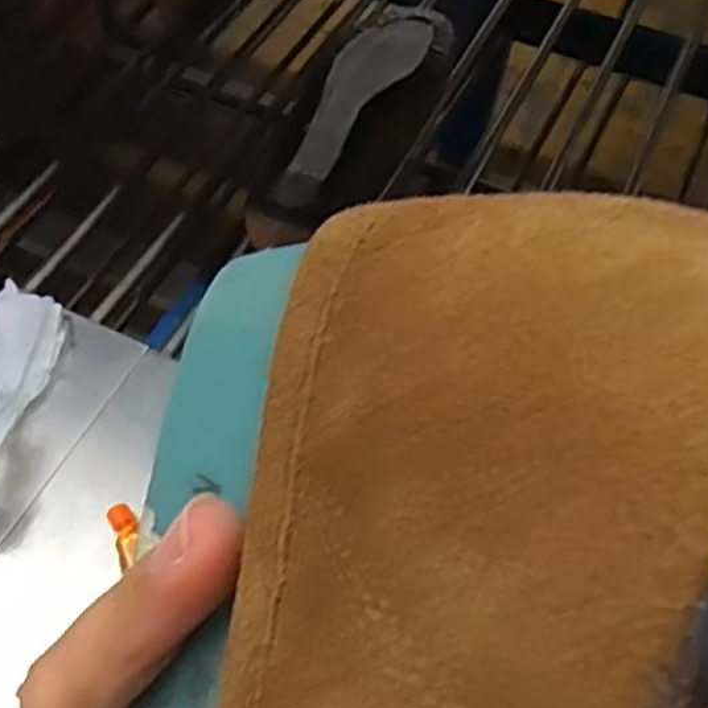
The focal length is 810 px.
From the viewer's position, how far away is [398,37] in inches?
28.08

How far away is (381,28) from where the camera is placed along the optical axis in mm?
716

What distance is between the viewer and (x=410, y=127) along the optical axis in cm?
72.7

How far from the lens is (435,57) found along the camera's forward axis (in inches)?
27.55

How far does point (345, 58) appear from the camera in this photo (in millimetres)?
686
